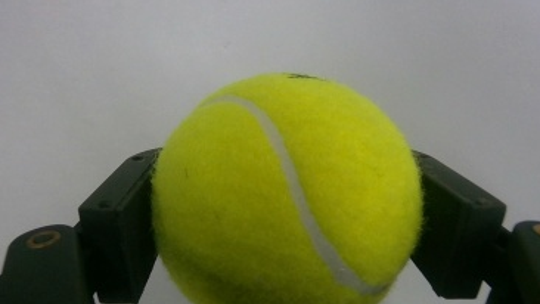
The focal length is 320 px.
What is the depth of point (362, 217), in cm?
6.4
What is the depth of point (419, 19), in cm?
16.8
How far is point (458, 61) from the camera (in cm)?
16.5
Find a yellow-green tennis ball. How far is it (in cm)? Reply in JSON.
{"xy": [286, 195], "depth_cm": 6.4}
